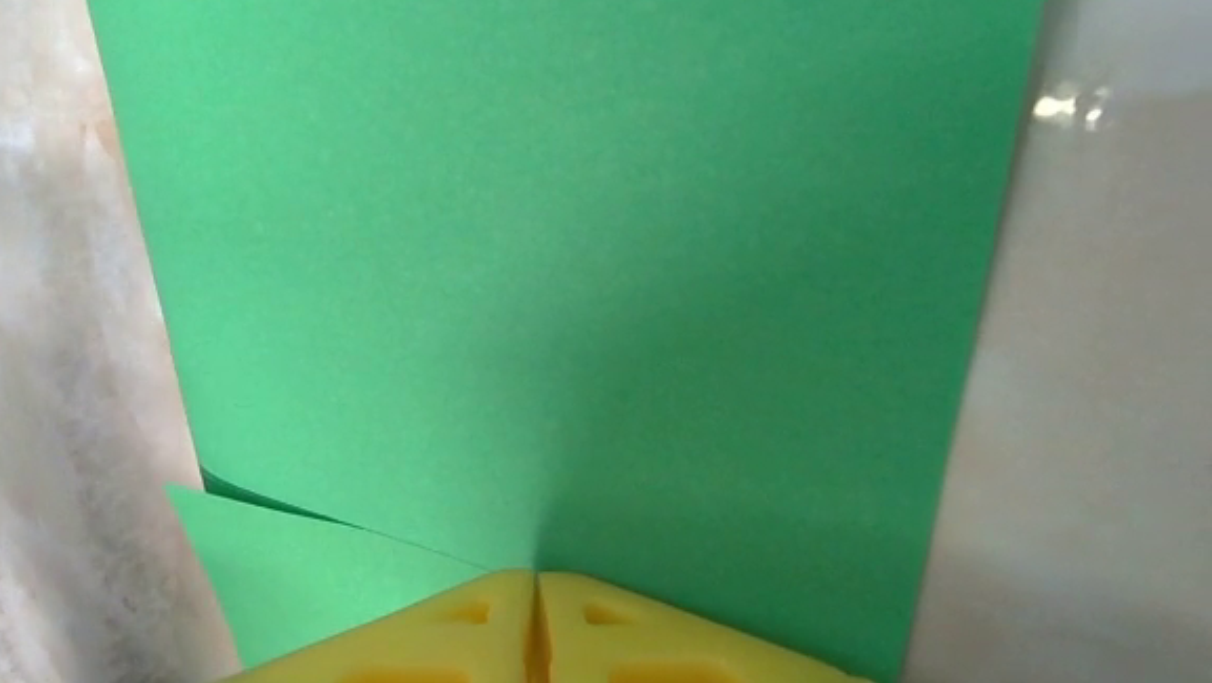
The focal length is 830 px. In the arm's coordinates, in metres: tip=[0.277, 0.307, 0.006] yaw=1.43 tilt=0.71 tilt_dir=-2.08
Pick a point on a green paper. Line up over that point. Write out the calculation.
Green paper: pixel (570, 120)
Going straight down, the gripper lands at: (546, 609)
Offset right in the image ≈ 0.005 m
Offset up in the image ≈ 0.054 m
Image right, in the arm's axes = (cos(yaw), sin(yaw)) = (cos(1.43), sin(1.43)) = (0.140, 0.990)
Image up, in the arm's axes = (-sin(yaw), cos(yaw)) = (-0.990, 0.140)
Move = offset right × image right + offset up × image up = 0.005 × (0.140, 0.990) + 0.054 × (-0.990, 0.140) = (-0.053, 0.013) m
Target = tip + move = (0.277, 0.307) + (-0.053, 0.013) = (0.224, 0.320) m
Distance to move = √((-0.053)² + 0.013²) = 0.055 m
Already lined up (within 0.02 m)? 0.055 ≥ 0.02, so no
